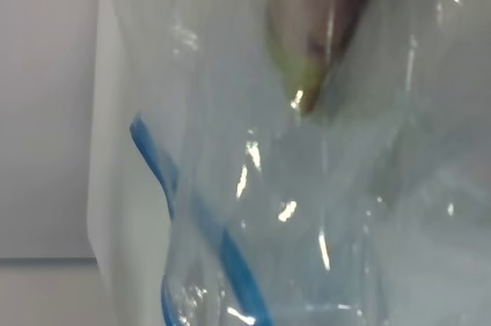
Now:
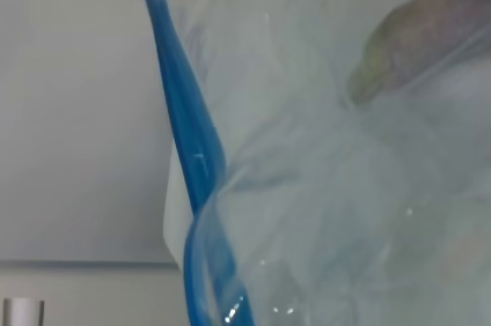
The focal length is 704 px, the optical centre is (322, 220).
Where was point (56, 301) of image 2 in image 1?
[4, 298]
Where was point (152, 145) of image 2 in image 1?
[72, 134]
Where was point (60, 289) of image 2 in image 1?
[8, 286]
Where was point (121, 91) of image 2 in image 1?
[33, 79]
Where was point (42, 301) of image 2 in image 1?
out of view
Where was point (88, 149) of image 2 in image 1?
[3, 140]
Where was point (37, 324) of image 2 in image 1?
out of view
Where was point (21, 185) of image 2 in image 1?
out of view
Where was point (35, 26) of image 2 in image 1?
out of view
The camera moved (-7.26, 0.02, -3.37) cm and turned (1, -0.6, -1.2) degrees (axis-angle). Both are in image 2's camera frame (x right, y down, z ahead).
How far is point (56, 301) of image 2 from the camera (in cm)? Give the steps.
Same point in image 1: (4, 298)
Lens distortion: small
With the camera's turn undone = (4, 298) rotated by (-1, 0.6, 1.2) degrees = (11, 303)
Shift in x = 11 - 56 = -45 px
Pixels from centre = 11 - 322 = -311 px
Depth = (focal length * move right - pixels from centre * move ahead) / shift = (704 * (-7.26) - (-311) * (-3.37)) / (-45) = (-5111.04 - 1048.07) / (-45) = -6159.11 / (-45) = 136.9 cm
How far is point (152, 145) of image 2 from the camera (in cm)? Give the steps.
Same point in image 1: (72, 134)
Lens distortion: small
With the camera's turn undone = (72, 134) rotated by (-1, 0.6, 1.2) degrees = (82, 142)
Shift in x = 82 - 152 = -70 px
Pixels from centre = 82 - 322 = -240 px
Depth = (focal length * move right - pixels from centre * move ahead) / shift = (704 * (-7.26) - (-240) * (-3.37)) / (-70) = (-5111.04 - 808.8) / (-70) = -5919.84 / (-70) = 84.6 cm
